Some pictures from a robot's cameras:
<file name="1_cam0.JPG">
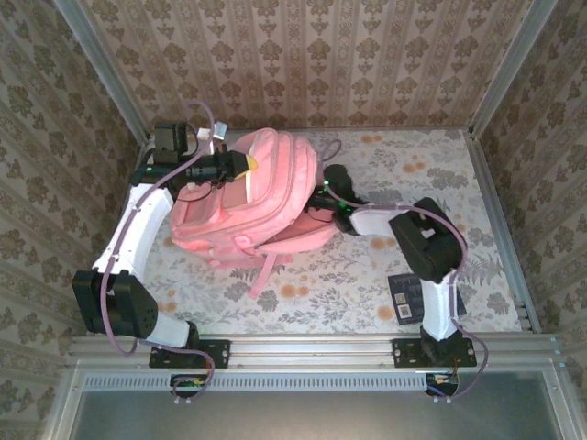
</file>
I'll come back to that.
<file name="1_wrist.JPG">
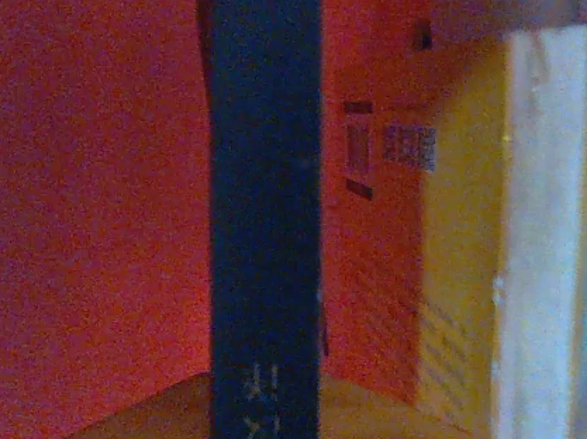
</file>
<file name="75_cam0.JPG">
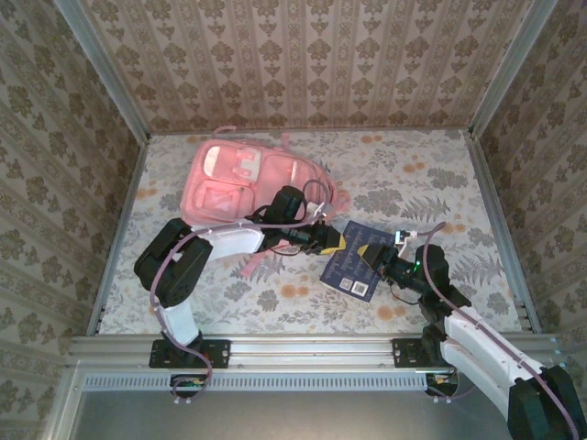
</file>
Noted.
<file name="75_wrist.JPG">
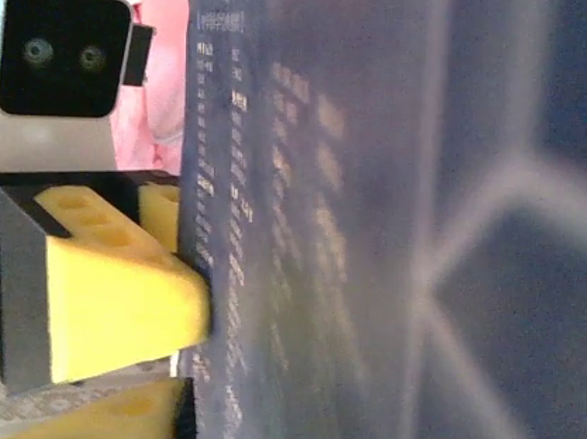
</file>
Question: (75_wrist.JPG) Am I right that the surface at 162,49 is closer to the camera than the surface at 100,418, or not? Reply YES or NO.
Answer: NO.

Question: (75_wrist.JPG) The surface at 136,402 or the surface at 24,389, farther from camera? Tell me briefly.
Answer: I think the surface at 24,389.

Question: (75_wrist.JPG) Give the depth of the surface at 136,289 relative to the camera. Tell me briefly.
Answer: It's about 4.8 inches away.

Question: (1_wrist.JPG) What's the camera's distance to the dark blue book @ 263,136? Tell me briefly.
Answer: Depth: 1.9 inches.

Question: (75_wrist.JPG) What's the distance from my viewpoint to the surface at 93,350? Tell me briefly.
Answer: Close to 4.9 inches.

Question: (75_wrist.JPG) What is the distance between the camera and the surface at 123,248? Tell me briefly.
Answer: Somewhere near 5.1 inches.

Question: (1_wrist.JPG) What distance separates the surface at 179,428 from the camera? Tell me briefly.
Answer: 2.8 inches.

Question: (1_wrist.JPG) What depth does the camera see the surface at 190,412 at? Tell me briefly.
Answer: It's about 3.0 inches away.

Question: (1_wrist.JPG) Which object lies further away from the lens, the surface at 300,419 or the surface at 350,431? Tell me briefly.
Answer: Probably the surface at 350,431.

